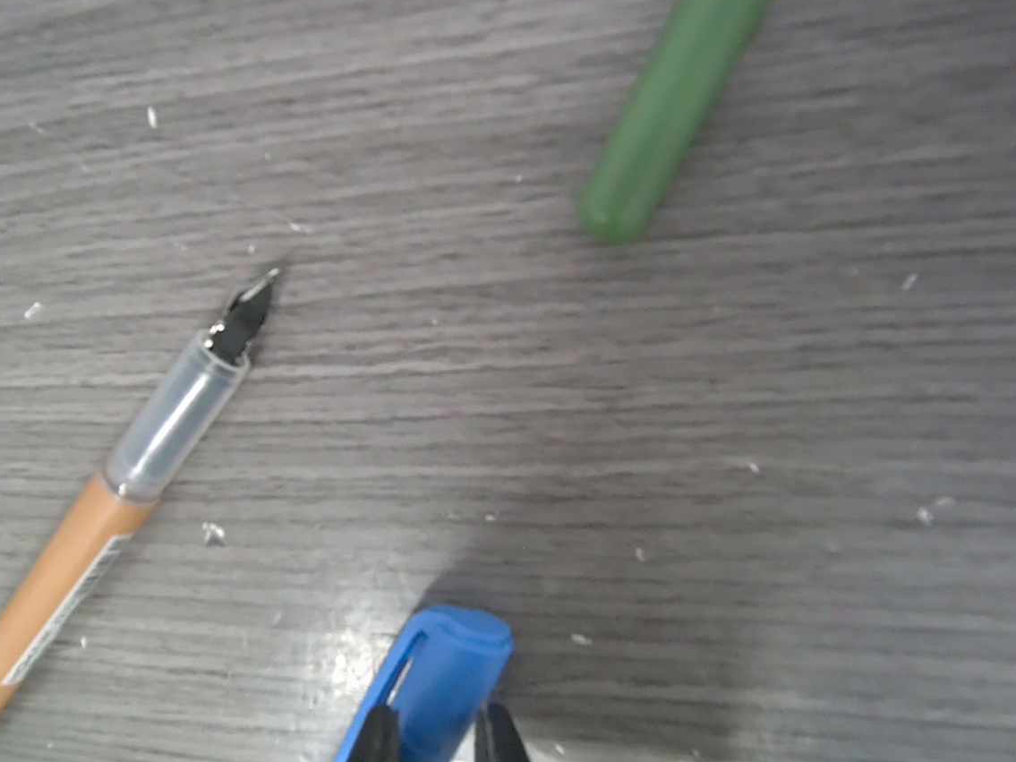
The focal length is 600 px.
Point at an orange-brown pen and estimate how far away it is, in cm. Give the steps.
Location: (124, 490)
Edge pixels: (77, 498), (130, 536)
Span in pixels = sqrt((130 - 77)^2 + (536 - 498)^2) = 65 px
True span ≈ 1.1 cm
Depth = focal length * true span / span in pixels = 600 * 1.1 / 65 = 10.2 cm
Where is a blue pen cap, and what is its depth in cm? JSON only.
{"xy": [453, 650], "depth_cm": 9.6}
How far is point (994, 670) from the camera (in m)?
0.088
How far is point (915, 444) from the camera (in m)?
0.087
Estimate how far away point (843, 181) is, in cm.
8.4
